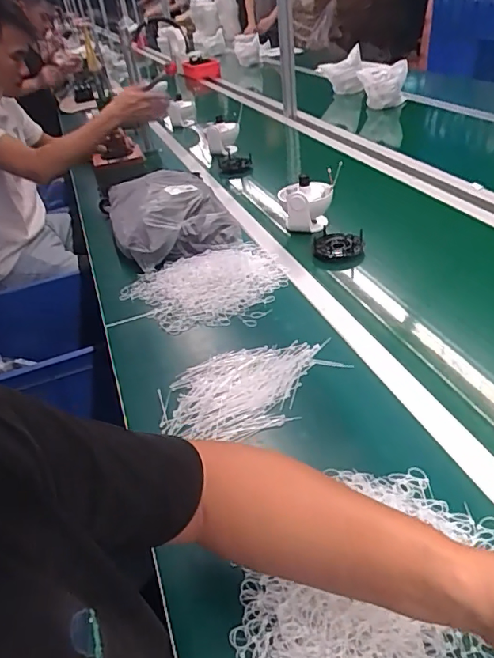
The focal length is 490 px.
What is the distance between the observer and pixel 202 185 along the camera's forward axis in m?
1.127

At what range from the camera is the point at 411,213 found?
1.093 m

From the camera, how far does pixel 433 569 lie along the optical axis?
314 millimetres

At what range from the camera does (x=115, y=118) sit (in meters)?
1.347

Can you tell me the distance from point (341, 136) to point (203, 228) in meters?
0.830

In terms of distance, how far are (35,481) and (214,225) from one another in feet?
2.686

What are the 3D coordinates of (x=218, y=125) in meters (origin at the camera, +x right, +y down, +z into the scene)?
(-0.087, -0.629, 1.516)

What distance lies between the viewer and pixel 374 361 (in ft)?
3.057

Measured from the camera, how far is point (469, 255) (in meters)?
1.051

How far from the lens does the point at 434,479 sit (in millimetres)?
536

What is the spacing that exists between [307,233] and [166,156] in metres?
0.721

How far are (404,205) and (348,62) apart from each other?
1218mm

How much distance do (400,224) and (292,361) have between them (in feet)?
1.774

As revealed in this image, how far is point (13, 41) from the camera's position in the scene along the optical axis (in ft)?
3.826

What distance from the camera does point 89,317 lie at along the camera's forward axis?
1.337 meters

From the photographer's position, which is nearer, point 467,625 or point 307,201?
point 467,625

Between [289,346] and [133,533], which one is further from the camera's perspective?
[289,346]

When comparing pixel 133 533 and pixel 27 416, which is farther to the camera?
pixel 133 533

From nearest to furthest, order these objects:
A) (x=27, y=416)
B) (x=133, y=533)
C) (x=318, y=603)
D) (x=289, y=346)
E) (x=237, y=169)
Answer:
1. (x=27, y=416)
2. (x=133, y=533)
3. (x=318, y=603)
4. (x=289, y=346)
5. (x=237, y=169)

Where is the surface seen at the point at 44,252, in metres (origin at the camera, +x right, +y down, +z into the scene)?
(-0.591, -0.223, 1.435)

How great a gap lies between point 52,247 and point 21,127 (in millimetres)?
369

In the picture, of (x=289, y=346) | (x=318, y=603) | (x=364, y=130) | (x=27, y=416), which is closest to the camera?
(x=27, y=416)

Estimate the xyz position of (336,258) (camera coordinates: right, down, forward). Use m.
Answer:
(0.176, -0.139, 0.961)
